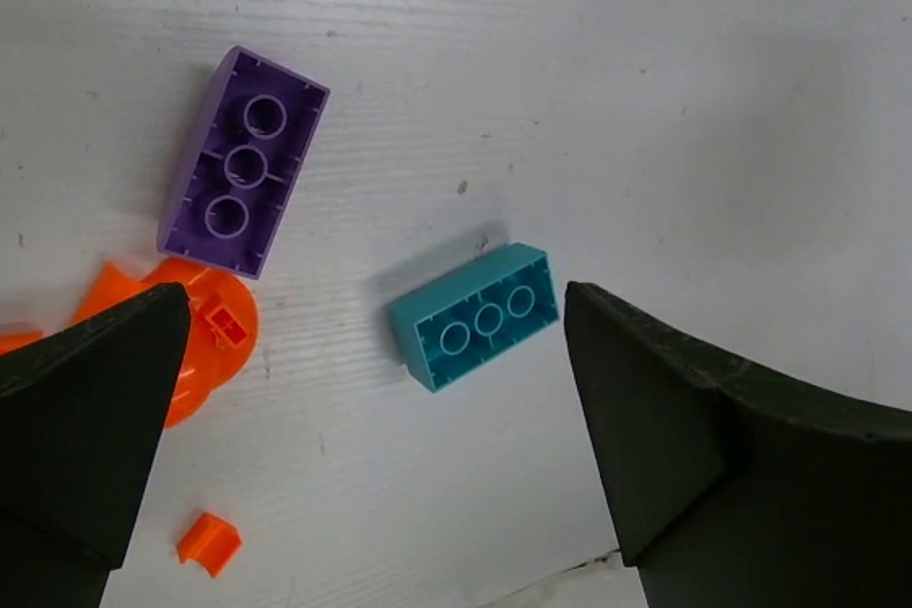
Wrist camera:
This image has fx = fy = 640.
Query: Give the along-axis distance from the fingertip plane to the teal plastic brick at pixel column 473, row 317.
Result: The teal plastic brick at pixel column 473, row 317: 44 mm.
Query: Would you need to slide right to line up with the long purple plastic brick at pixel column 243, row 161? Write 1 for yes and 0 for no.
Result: 0
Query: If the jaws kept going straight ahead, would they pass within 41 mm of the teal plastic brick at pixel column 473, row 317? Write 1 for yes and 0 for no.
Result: 0
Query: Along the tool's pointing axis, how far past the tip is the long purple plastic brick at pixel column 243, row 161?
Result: 56 mm more.
